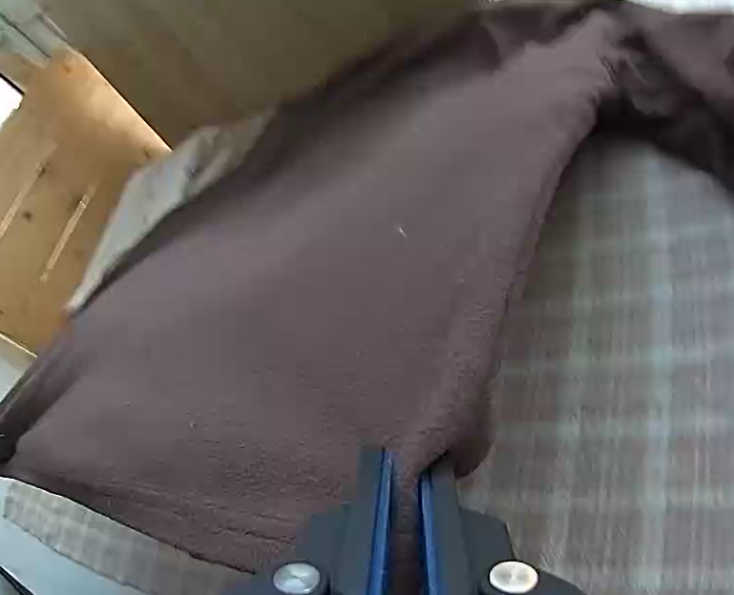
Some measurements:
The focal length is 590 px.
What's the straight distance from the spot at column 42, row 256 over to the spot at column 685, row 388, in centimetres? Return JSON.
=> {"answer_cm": 78.4}
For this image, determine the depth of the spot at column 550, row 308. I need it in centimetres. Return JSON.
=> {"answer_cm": 36.2}
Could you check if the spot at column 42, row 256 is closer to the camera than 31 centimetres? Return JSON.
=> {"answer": false}
